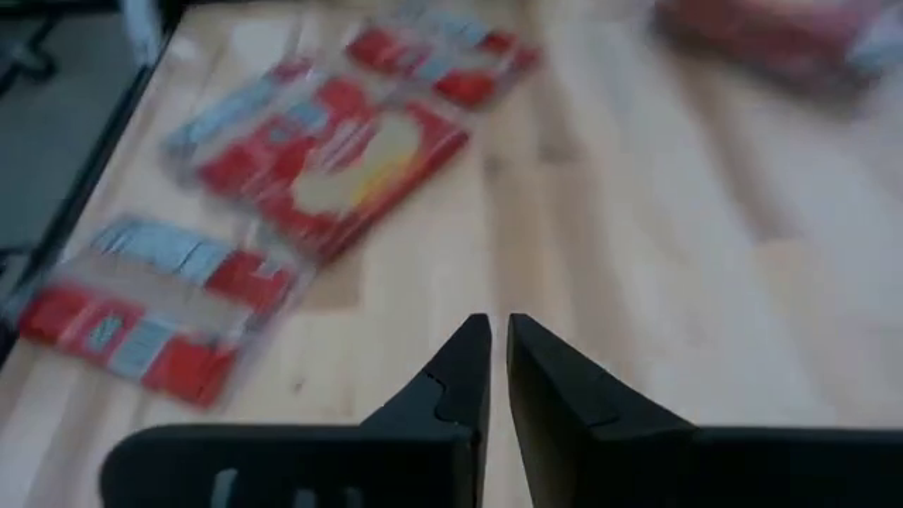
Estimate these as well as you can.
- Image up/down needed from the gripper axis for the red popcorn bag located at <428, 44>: up
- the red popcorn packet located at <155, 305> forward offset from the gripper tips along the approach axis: 17.7 cm
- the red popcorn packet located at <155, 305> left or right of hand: left
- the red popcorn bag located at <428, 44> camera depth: 43.1 cm
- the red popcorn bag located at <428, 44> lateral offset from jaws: left: 4.0 cm
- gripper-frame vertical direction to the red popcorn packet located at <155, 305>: down
